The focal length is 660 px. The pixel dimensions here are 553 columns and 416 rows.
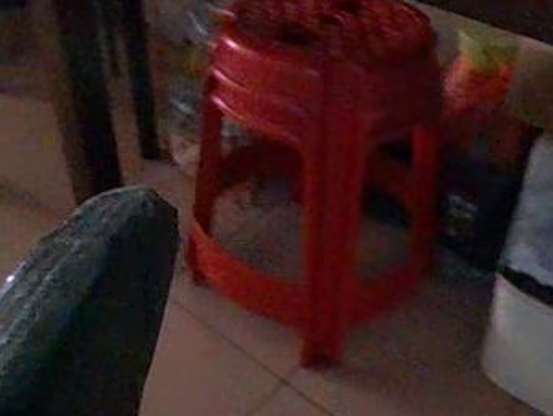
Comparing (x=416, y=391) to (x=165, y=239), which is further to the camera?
(x=416, y=391)

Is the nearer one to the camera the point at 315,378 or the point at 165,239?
the point at 165,239

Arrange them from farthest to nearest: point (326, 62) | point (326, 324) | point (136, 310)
point (326, 324)
point (326, 62)
point (136, 310)

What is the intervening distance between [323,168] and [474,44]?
400 millimetres

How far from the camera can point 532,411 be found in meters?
0.918

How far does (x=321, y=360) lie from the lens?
96.9cm

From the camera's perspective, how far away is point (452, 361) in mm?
985

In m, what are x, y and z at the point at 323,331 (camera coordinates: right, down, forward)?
(0.068, 0.175, 0.930)

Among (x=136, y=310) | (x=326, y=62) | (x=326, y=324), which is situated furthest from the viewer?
(x=326, y=324)

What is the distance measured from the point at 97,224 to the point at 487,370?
952 mm

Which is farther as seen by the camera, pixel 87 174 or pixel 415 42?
pixel 87 174

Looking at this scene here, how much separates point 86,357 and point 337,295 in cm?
83.3

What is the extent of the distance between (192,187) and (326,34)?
554 mm

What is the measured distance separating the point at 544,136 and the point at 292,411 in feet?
1.794

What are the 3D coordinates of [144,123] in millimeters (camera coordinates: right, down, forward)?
(-262, -170, 1320)

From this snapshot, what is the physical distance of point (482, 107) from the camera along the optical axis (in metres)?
1.022

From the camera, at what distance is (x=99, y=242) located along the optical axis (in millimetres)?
78

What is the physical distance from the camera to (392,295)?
96.5 cm

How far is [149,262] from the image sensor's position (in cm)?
9.0

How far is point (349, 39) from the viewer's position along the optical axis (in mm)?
807

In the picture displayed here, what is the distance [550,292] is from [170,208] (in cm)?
77.3

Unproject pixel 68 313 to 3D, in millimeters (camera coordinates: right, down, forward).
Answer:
(-21, 11, 69)

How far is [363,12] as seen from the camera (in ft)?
2.870
